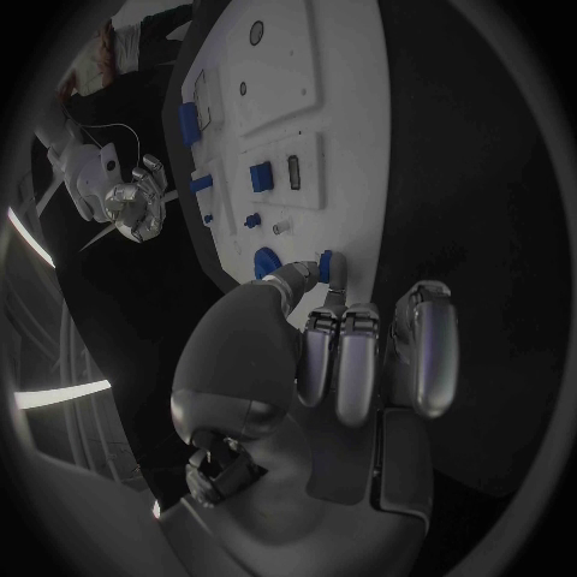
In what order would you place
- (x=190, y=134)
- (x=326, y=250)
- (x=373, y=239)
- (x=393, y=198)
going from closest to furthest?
1. (x=393, y=198)
2. (x=373, y=239)
3. (x=326, y=250)
4. (x=190, y=134)

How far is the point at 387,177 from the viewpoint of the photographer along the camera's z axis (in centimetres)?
8.8

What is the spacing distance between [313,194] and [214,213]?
23.5 cm

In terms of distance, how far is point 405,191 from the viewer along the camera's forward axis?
0.086m

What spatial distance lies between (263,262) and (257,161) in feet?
0.341

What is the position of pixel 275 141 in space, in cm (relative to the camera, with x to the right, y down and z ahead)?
(-1.4, -10.8, 12.6)

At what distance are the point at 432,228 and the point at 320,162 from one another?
0.293 ft

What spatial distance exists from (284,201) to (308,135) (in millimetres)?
58

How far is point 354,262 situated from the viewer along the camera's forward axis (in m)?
0.137

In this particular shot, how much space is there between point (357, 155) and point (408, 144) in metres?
0.035

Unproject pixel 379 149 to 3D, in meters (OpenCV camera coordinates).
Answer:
(0.057, -0.073, 0.083)

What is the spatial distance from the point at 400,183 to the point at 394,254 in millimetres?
43

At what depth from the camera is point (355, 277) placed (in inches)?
5.62

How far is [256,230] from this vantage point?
223 mm

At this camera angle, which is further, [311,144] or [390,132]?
[311,144]

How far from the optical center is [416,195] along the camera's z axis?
8.2 cm

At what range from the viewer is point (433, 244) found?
0.086 meters

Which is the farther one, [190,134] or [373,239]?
[190,134]

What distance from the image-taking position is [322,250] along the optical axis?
15.7cm

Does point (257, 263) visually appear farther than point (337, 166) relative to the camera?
Yes

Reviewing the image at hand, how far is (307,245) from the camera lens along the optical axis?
168 mm

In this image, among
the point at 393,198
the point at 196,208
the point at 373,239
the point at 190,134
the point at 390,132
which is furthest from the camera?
the point at 196,208

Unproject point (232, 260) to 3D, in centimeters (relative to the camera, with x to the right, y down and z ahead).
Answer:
(-12.7, -5.1, 34.0)
